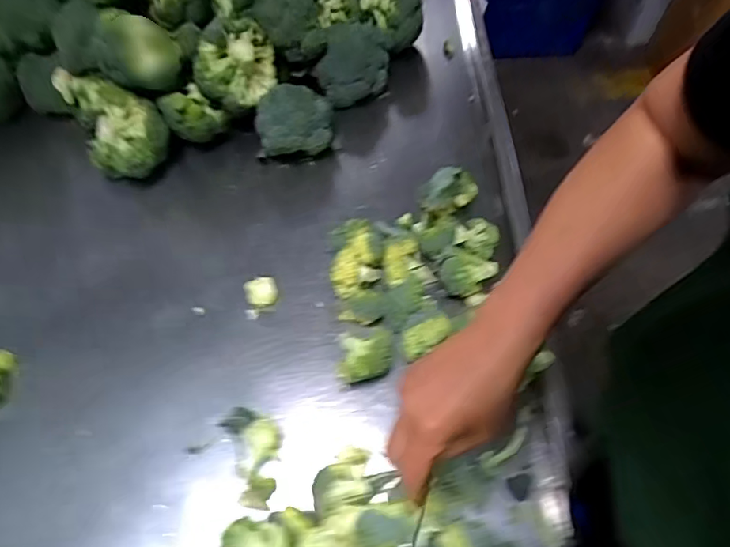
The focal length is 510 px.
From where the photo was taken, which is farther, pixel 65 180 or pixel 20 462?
pixel 65 180

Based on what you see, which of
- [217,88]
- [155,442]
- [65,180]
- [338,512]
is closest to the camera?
[338,512]

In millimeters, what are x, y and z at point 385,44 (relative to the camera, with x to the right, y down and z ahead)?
(32, -371, 838)

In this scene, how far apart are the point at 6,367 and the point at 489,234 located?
0.628 m

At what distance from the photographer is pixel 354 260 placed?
65.0 cm

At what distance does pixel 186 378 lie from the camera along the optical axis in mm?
619

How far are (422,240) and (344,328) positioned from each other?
15.4cm

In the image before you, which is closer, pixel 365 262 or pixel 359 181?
pixel 365 262

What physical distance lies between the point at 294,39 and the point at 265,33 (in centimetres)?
4.4

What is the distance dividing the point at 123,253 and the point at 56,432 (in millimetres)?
239

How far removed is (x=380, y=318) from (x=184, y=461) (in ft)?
0.922

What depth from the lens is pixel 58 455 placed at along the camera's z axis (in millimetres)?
579

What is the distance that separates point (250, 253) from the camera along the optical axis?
0.710m

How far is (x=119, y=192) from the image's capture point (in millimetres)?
876

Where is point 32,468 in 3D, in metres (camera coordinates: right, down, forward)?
(-0.383, 0.224, 0.572)

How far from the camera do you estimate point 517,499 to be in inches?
21.62

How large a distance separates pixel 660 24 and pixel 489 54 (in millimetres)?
1338

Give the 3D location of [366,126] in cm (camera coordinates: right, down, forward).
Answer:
(0.2, -23.7, 83.0)

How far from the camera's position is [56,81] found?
0.762m

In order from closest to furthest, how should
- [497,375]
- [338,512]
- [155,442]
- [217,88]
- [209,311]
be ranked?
[497,375], [338,512], [155,442], [209,311], [217,88]

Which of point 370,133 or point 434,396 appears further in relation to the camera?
point 370,133

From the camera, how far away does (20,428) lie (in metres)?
0.591

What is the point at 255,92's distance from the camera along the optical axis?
76.7 centimetres
